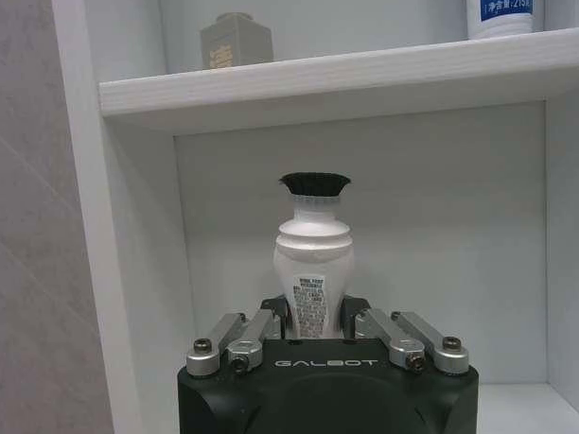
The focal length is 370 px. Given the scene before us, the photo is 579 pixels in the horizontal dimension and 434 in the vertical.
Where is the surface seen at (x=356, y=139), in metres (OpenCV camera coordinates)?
(0.049, -0.056, 0.270)

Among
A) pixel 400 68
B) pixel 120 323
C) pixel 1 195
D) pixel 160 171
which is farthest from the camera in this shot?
pixel 1 195

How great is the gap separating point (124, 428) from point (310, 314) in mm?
125

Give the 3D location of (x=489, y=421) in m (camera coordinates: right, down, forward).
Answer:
(0.131, 0.134, 0.238)

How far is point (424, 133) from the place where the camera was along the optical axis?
0.264m

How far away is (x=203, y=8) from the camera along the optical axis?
0.269 m

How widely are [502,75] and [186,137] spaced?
0.681 ft

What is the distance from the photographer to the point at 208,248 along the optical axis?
28.9 cm

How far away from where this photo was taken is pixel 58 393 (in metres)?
0.328

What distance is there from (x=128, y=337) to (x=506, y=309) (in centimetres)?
25.8

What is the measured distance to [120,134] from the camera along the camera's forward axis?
210 mm

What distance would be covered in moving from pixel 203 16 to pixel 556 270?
0.307 m

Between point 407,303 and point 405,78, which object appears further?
point 407,303

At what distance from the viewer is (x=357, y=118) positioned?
26.7 centimetres

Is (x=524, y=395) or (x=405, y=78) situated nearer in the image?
(x=405, y=78)

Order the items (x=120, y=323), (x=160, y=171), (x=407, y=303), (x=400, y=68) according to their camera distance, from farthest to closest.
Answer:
(x=407, y=303), (x=160, y=171), (x=120, y=323), (x=400, y=68)

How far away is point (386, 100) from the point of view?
0.211 meters

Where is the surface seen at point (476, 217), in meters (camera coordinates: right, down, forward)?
(0.136, 0.001, 0.267)

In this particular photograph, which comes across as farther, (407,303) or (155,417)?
(407,303)

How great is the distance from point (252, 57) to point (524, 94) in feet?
0.543

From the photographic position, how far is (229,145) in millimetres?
279

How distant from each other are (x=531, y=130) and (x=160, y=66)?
26.6cm

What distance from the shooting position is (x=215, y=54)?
0.221 m
